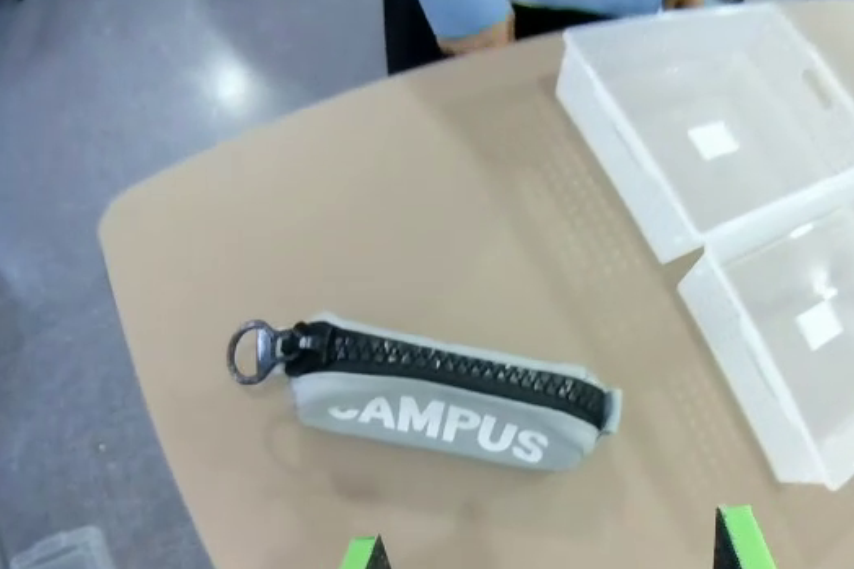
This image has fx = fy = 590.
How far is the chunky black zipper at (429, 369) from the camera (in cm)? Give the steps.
True size ≈ 20.7 cm
Endpoints: (279, 344), (605, 399)
Size in pixels = sqrt((605 - 279)^2 + (399 - 344)^2) = 331 px
Depth = focal length * true size / size in pixels = 590 * 20.7 / 331 = 36.9 cm
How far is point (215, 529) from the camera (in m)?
0.38
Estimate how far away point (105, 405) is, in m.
1.16
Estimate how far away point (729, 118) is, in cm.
55.2
